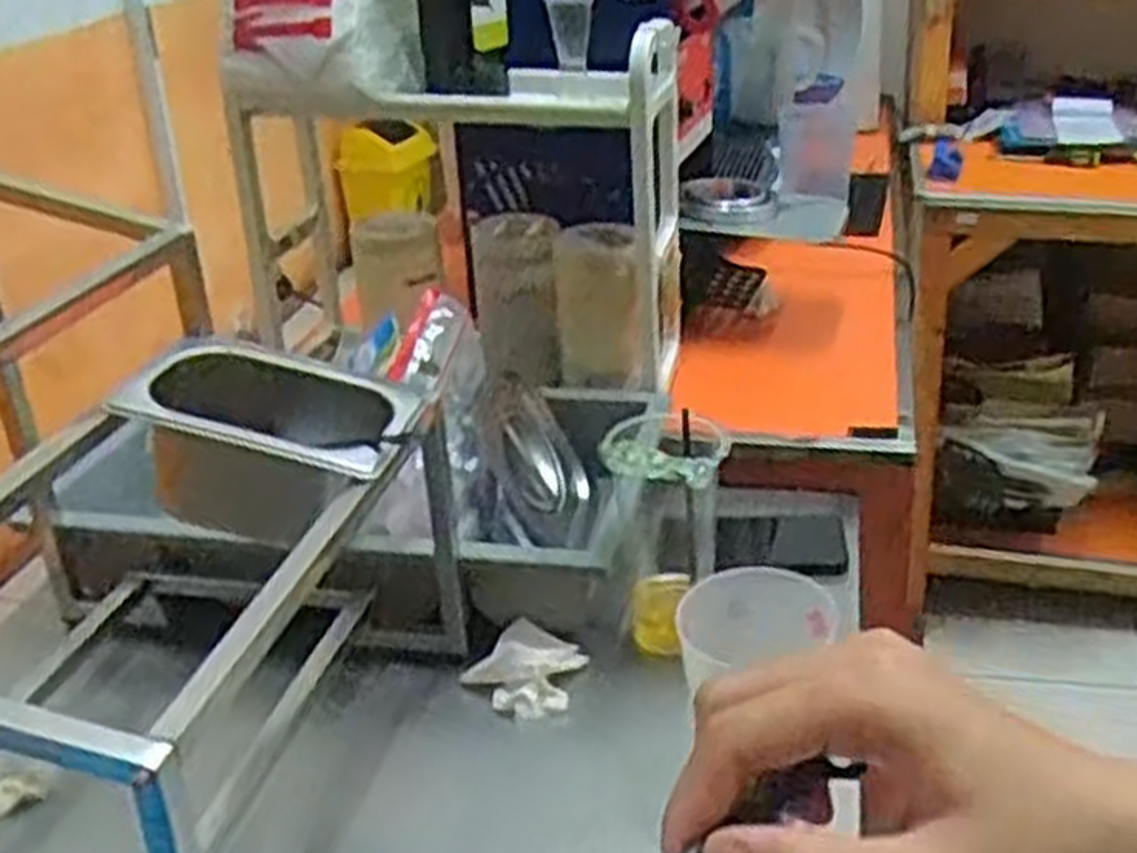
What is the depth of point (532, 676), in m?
0.885
